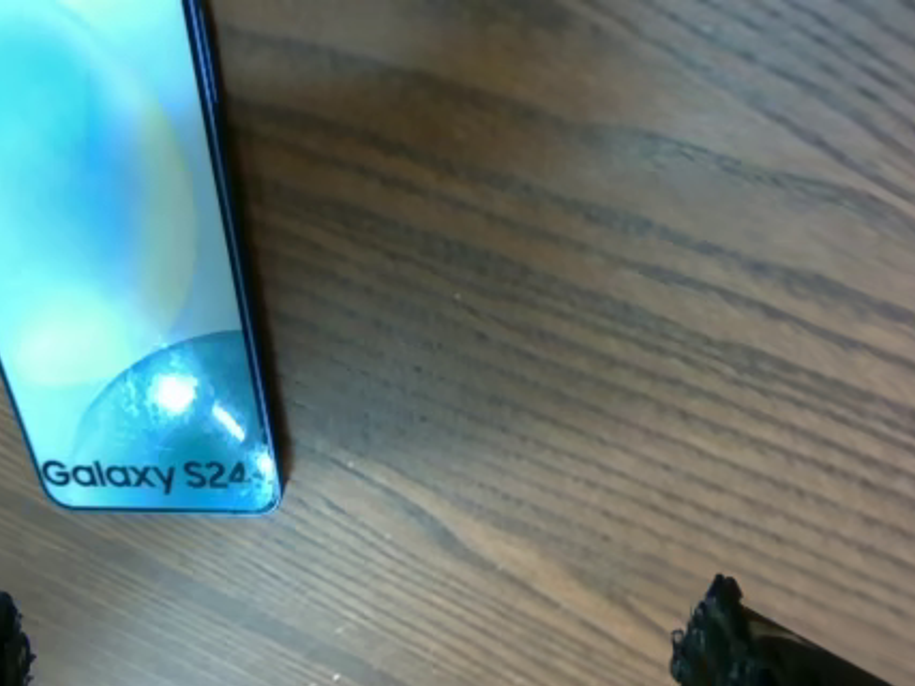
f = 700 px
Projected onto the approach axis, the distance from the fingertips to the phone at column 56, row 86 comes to 9.6 cm.
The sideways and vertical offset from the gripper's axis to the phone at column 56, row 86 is 6.8 cm to the left and 6.5 cm up.
